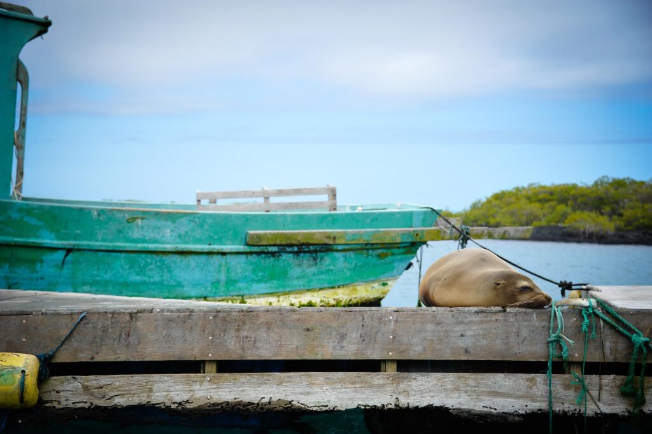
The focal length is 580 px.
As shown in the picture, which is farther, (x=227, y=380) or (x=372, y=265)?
(x=372, y=265)

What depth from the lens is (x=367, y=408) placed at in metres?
3.96

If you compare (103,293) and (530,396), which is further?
(103,293)

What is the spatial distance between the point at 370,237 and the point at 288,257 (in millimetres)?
1242

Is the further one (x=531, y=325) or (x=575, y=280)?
(x=575, y=280)

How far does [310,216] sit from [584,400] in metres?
5.24

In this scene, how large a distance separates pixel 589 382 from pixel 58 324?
11.6 ft

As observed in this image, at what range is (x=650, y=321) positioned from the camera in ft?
12.6

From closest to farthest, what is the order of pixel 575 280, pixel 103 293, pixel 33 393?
pixel 33 393, pixel 103 293, pixel 575 280

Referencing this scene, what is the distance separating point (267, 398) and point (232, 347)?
1.38 ft

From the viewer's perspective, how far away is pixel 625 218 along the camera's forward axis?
59.3m

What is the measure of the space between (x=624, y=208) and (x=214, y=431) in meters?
64.6

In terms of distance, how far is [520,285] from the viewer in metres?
4.00

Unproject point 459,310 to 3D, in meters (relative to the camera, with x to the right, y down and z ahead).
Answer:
(0.89, 0.63, 3.88)

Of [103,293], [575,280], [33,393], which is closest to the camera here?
[33,393]

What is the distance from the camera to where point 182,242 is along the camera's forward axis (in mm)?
8047

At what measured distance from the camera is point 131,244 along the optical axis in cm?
788

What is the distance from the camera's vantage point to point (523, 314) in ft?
12.7

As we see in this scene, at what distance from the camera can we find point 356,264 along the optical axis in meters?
8.77

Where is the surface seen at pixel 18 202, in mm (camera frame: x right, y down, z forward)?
(-3986, -194, 7551)

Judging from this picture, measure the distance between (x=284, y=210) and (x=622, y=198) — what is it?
5982 cm

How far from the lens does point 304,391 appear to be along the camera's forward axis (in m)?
3.91

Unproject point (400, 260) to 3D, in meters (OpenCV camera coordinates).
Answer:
(1.16, 0.68, 9.07)
